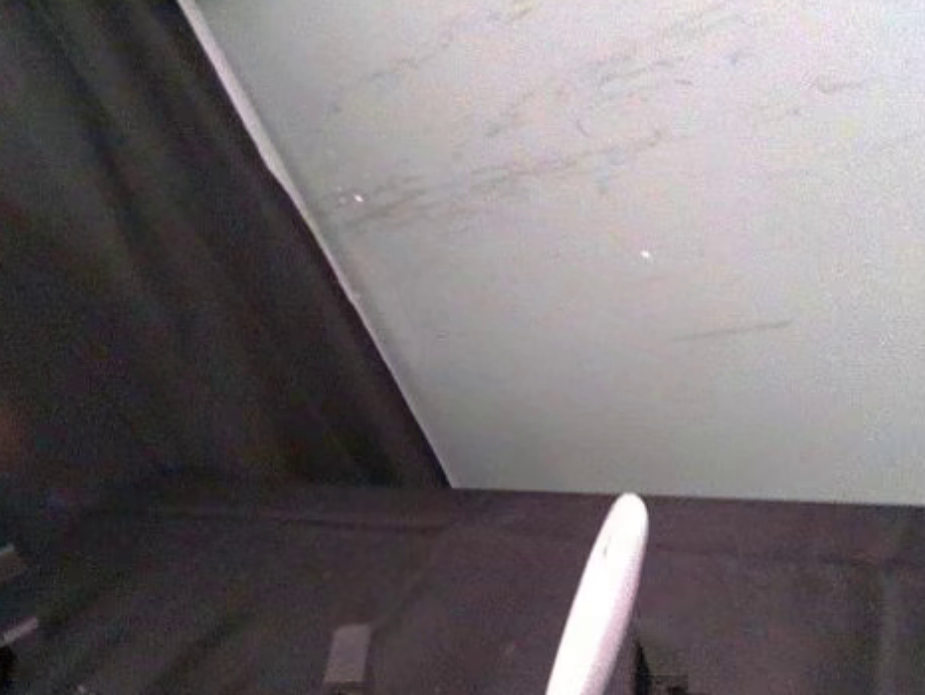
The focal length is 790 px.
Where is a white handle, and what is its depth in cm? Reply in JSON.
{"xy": [601, 608], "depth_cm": 15.8}
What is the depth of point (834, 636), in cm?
32.1
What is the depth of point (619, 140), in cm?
68.9
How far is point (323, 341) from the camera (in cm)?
99.1
